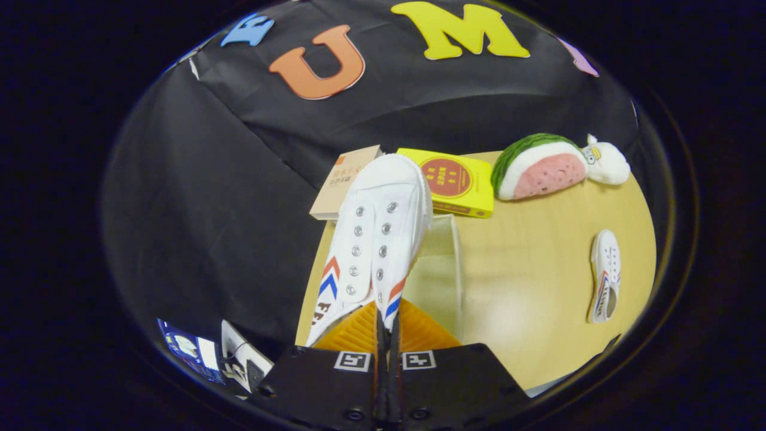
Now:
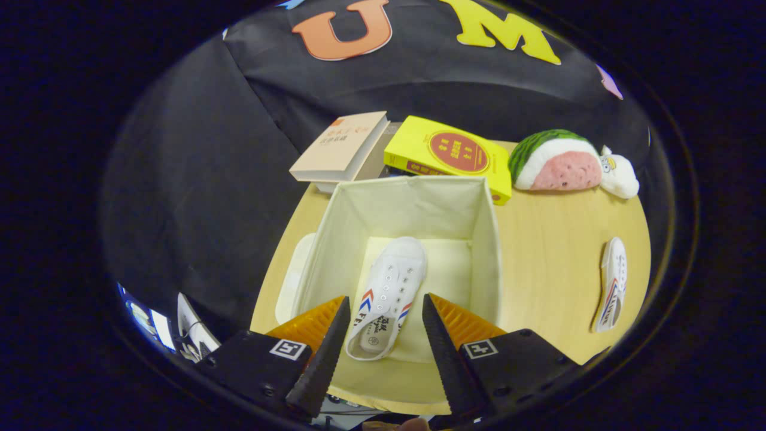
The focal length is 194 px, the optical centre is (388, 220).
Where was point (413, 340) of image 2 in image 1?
hidden
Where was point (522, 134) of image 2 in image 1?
[504, 143]
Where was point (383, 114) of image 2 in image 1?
[377, 147]
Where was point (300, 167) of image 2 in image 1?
[317, 209]
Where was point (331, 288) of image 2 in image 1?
hidden
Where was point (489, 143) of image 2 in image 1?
[472, 161]
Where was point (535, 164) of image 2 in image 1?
[512, 178]
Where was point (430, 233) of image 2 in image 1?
[427, 252]
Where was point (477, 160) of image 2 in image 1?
[461, 182]
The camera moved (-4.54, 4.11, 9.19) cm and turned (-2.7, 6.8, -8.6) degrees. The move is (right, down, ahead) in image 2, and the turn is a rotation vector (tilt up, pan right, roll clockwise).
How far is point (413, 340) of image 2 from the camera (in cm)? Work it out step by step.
Match in image 1: hidden, so can't triangulate
Depth by eye ~ 22.4 cm
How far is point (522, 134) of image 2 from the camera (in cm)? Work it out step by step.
Match in image 1: (504, 143)
Lens distortion: too large to triangulate
Depth by eye ~ 44.9 cm
